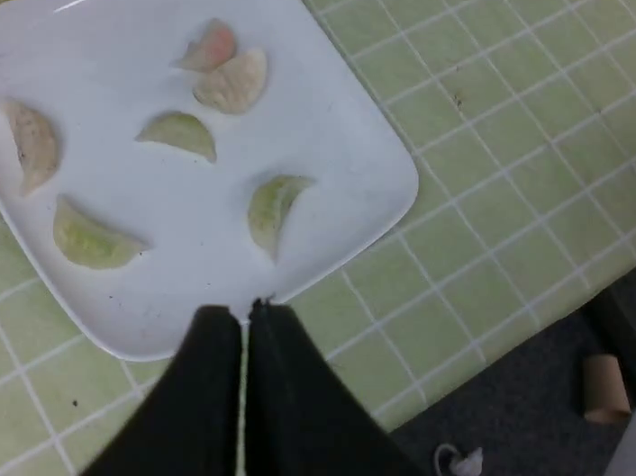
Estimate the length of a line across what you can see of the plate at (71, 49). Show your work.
Actual span ≈ 23.5 cm
Edges: (7, 222), (335, 49)
Span in the image = √((335 - 7)² + (222 - 49)²) = 371 px
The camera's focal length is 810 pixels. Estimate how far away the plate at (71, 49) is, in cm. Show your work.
Distance from the camera = focal length · actual span / span in the image = 810 · 23.5 / 371 = 51.3 cm
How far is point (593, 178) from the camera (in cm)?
56.6
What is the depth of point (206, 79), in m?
0.494
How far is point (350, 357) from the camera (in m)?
0.472
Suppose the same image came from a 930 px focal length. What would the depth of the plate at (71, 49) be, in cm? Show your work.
Distance from the camera = focal length · actual span / span in the image = 930 · 23.5 / 371 = 58.9 cm
